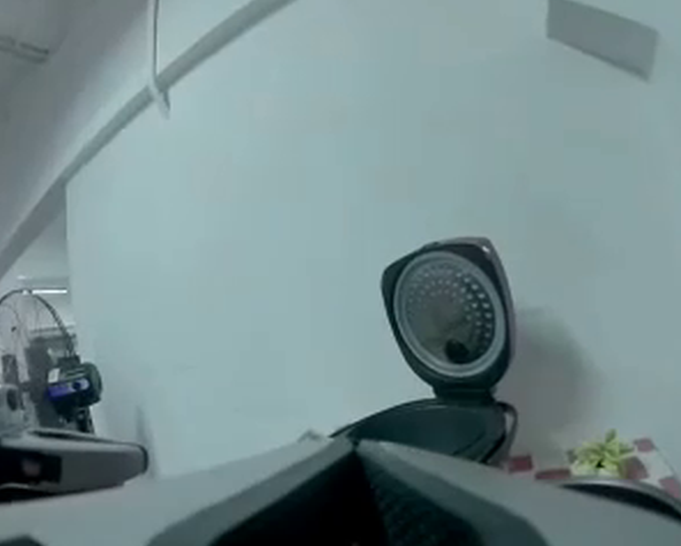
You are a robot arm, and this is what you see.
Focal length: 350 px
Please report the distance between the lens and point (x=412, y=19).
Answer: 74.5 cm.
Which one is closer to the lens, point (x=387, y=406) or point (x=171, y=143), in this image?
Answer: Point (x=387, y=406).
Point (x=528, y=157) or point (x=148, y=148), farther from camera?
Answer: Point (x=148, y=148).
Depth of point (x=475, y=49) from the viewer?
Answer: 67.9 cm.
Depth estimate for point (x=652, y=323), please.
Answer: 52.2 cm.
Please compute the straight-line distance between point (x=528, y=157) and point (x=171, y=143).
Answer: 115.5 cm.
